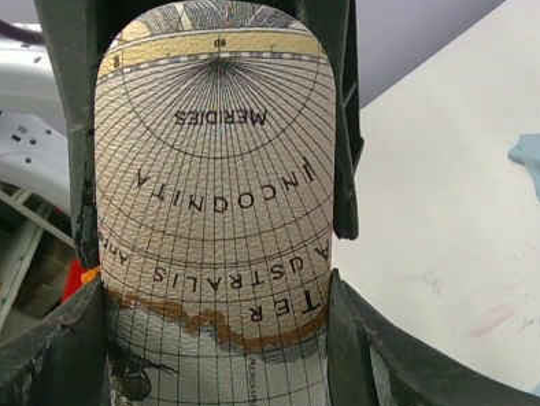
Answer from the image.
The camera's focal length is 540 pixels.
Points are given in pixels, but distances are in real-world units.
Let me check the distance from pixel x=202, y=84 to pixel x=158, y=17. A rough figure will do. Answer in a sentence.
The distance from pixel x=202, y=84 to pixel x=158, y=17 is 2 cm.
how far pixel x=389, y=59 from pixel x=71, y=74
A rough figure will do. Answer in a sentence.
The distance separating pixel x=389, y=59 and pixel x=71, y=74 is roughly 63 cm.
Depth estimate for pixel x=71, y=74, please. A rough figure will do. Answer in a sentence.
The distance from the camera to pixel x=71, y=74 is 16 cm.
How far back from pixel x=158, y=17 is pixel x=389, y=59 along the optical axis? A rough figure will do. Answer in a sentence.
With pixel x=158, y=17 set to zero depth, pixel x=389, y=59 sits at 61 cm.
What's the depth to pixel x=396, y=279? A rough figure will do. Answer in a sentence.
The camera's distance to pixel x=396, y=279 comes out to 49 cm.
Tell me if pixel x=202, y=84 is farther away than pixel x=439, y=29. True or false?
false
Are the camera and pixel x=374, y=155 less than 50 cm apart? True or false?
false
